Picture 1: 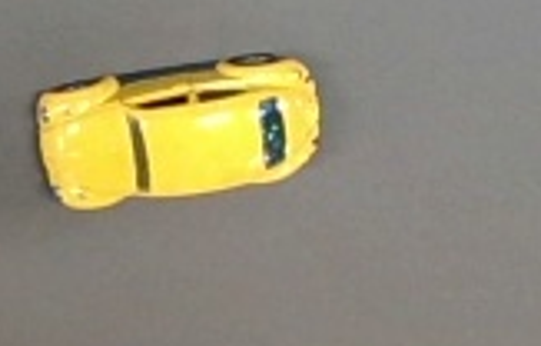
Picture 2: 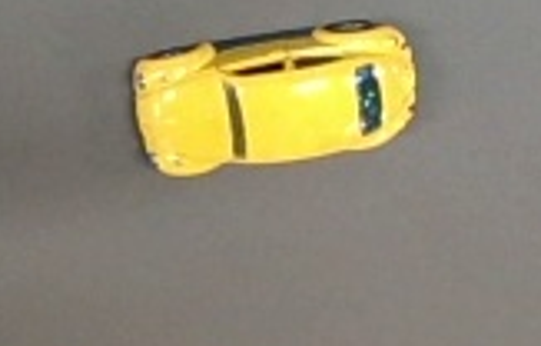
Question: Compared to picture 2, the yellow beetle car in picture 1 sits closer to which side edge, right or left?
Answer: left

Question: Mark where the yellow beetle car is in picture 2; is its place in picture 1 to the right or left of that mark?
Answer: left

